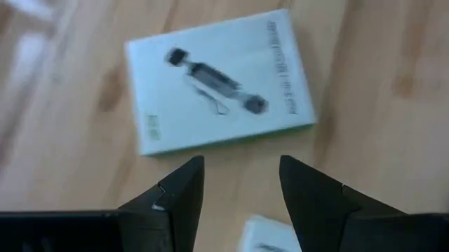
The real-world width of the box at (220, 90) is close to 11.8 cm.
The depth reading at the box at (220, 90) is 15.3 cm.
